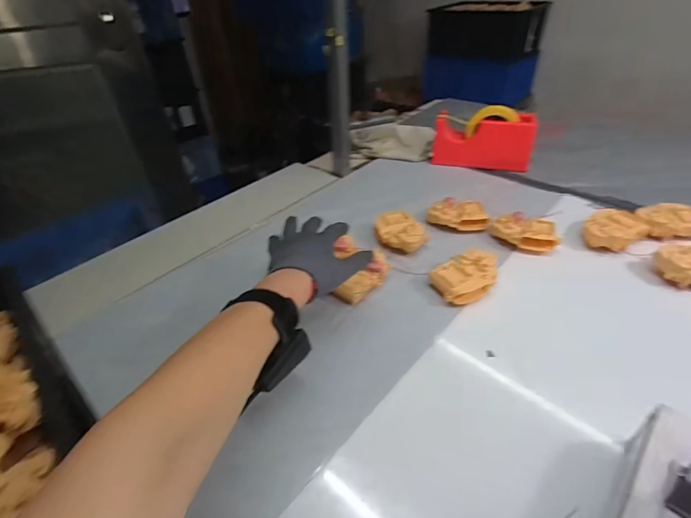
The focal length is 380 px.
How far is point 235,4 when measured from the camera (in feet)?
6.96

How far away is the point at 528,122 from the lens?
776 millimetres

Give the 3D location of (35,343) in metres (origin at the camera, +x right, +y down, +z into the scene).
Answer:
(-0.407, 0.111, 0.499)

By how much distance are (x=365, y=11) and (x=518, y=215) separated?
2.25 m

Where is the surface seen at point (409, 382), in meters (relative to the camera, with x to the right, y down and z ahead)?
(0.072, 0.140, 0.431)

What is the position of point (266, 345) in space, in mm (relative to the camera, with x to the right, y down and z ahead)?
(-65, 72, 314)

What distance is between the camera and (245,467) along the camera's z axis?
375 mm

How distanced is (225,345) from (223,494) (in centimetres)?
18.6

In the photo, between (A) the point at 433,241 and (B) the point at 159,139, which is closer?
(A) the point at 433,241

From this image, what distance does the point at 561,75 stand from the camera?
2059mm

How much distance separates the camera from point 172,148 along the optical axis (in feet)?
4.65

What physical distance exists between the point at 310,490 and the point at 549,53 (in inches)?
96.12

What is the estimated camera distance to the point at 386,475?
14.16 inches

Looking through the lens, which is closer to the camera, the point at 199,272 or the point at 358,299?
the point at 358,299

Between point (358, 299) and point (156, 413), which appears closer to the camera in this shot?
point (156, 413)

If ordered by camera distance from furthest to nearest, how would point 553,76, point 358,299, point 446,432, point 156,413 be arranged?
1. point 553,76
2. point 358,299
3. point 446,432
4. point 156,413

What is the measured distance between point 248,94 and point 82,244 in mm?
1800

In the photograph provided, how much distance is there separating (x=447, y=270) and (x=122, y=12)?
1308 millimetres

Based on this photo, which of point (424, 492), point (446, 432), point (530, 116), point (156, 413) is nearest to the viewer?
point (156, 413)

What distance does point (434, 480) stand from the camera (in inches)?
14.08

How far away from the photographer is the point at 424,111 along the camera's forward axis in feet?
3.84

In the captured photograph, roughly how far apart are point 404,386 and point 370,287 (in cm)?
15.0

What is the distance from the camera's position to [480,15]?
182.1cm
